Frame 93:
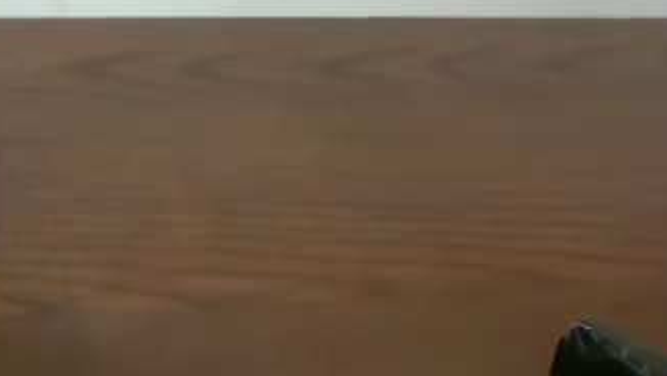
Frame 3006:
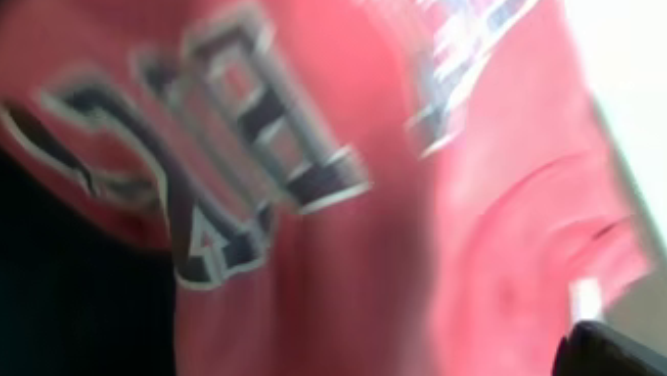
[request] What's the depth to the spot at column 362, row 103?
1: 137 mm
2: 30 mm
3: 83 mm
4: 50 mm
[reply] 1: 137 mm
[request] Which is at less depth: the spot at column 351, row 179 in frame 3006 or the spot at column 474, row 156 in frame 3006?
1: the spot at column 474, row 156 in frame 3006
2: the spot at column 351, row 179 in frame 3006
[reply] 2: the spot at column 351, row 179 in frame 3006
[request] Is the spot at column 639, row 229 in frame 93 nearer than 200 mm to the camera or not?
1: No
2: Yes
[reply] 1: No
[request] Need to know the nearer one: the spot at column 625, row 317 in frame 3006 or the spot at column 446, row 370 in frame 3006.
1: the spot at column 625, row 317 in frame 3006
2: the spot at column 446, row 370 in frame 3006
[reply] 2: the spot at column 446, row 370 in frame 3006
